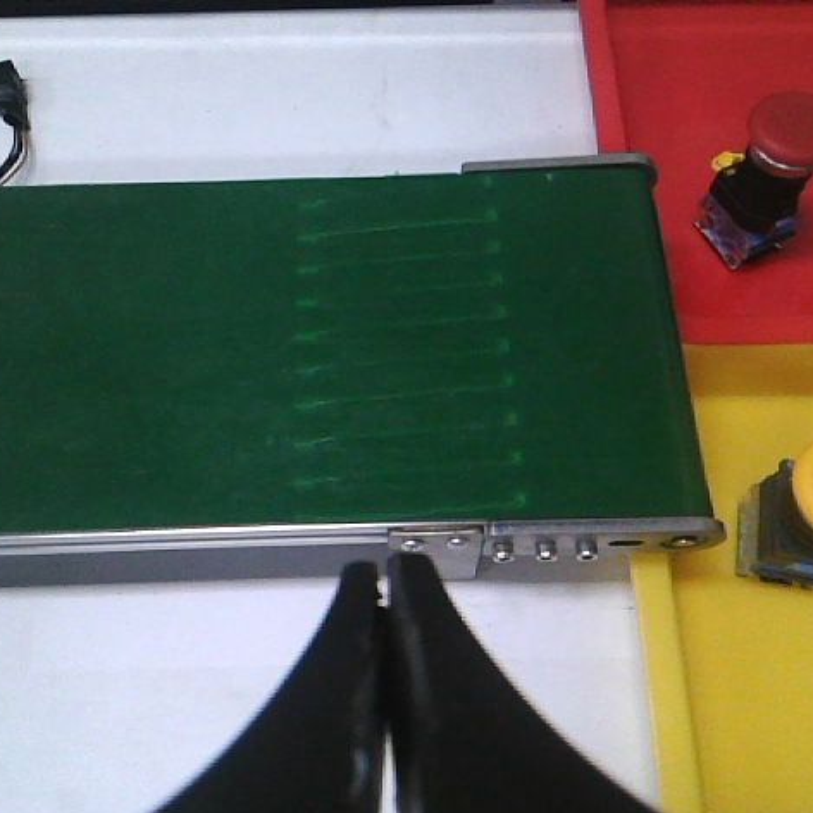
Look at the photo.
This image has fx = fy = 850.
In the camera's view, which way, right or left, should the red button at (x=794, y=128) be pushed to move it toward the gripper?
Answer: Left
Suppose a robot drags the red tray at (x=681, y=69) a little to the left. Relative to the image, is that toward the centre or away from the centre?
Answer: Toward the centre
Sweeping left in the camera image, does the gripper travel away from or toward the red button at (x=794, y=128)?
Answer: Away from
